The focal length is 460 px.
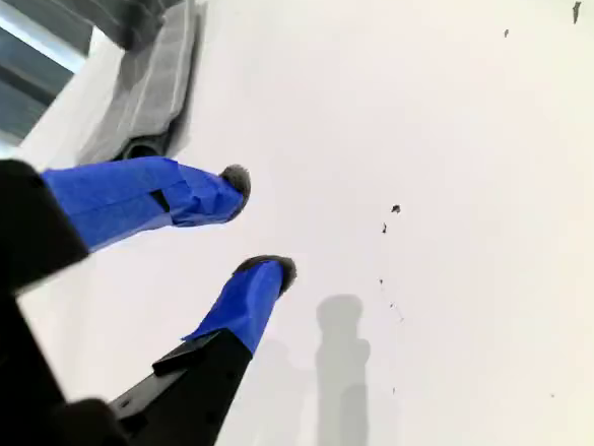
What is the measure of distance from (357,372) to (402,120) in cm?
10.4

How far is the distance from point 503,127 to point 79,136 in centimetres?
47.7

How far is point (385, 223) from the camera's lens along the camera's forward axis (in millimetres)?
176

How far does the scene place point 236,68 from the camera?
32.6 cm

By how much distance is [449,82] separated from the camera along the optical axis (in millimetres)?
184

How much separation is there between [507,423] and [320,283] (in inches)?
3.33

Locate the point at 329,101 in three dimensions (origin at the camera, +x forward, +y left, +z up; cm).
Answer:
(23.4, -1.7, 6.2)

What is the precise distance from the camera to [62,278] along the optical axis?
1.208 ft

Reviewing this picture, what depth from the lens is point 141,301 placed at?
10.75 inches

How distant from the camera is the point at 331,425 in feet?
0.51

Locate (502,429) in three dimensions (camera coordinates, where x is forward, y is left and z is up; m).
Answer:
(0.121, -0.055, -0.055)

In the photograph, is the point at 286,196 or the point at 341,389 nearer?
the point at 341,389

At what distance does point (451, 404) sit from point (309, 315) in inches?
2.61

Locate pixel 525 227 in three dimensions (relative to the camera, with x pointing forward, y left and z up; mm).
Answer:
(139, -70, -1)

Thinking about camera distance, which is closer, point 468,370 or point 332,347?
point 468,370

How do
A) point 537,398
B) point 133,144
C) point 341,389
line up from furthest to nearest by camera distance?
1. point 133,144
2. point 341,389
3. point 537,398

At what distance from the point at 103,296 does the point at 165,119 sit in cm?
13.2

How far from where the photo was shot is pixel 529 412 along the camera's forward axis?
11.9cm

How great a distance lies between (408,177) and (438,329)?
2.42 inches

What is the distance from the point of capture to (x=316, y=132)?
0.23 metres

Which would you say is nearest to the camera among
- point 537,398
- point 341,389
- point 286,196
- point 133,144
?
point 537,398

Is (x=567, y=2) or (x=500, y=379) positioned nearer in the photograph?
(x=500, y=379)

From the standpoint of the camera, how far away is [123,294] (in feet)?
0.96
